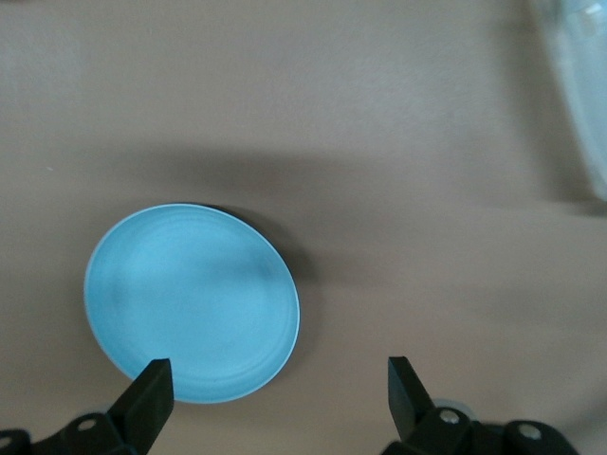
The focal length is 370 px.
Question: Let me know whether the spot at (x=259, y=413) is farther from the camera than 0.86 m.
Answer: no

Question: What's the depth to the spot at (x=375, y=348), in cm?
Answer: 35.6 cm

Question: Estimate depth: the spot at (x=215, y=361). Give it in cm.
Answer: 36.7 cm

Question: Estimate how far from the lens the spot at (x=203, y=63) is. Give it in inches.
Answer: 11.8 in

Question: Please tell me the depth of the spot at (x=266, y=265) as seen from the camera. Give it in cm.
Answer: 33.7 cm

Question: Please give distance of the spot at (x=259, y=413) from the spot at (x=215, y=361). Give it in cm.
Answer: 7.7 cm

